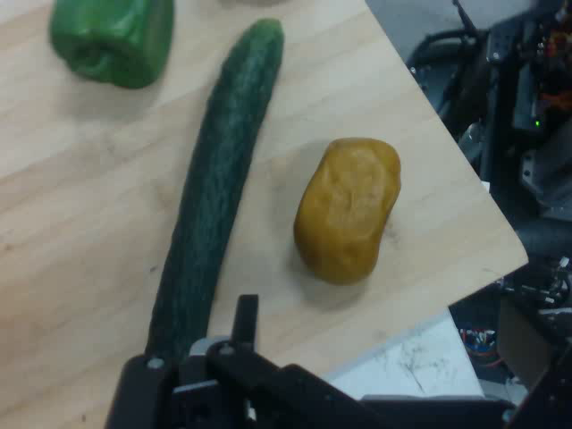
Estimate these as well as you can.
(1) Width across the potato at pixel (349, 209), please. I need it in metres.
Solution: About 0.051 metres
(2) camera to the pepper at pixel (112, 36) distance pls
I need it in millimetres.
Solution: About 329 millimetres
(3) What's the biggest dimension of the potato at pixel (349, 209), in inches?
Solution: About 3.5 inches
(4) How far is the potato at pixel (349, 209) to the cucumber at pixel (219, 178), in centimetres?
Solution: About 8.0 centimetres
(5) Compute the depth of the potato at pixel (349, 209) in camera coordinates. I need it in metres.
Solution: About 0.310 metres
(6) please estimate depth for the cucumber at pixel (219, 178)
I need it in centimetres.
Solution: About 32.4 centimetres
